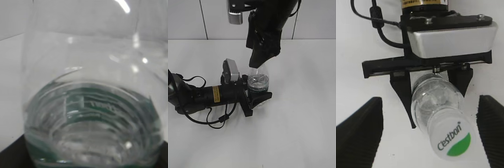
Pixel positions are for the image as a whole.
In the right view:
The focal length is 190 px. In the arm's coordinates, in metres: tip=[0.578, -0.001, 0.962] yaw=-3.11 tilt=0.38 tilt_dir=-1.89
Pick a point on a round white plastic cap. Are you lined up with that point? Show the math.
Round white plastic cap: at (450, 137)
Spot straight below the gripper: (419, 89)
Offset right in the image ≈ 0.013 m
Offset up in the image ≈ -0.019 m
Image right, in the arm's axes = (cos(yaw), sin(yaw)) = (cos(-3.11), sin(-3.11)) = (-1.000, -0.032)
Image up, in the arm's axes = (-sin(yaw), cos(yaw)) = (0.032, -1.000)
Move = offset right × image right + offset up × image up = 0.013 × (-1.000, -0.032) + (-0.019) × (0.032, -1.000) = (-0.014, 0.019) m
Target = tip + move = (0.578, -0.001) + (-0.014, 0.019) = (0.564, 0.018) m
Length of the move = √((-0.014)² + 0.019²) = 0.024 m
Lined up (within 0.02 m)? 0.024 ≥ 0.02, so no
